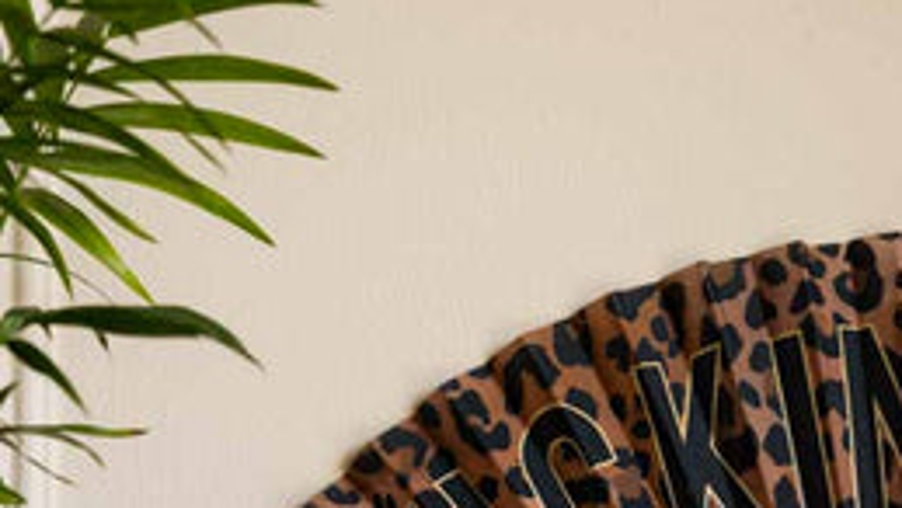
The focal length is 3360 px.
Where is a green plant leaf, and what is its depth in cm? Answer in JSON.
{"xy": [214, 71], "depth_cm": 75.5}
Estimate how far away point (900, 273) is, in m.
0.997
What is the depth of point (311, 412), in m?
0.998
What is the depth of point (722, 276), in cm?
99.3
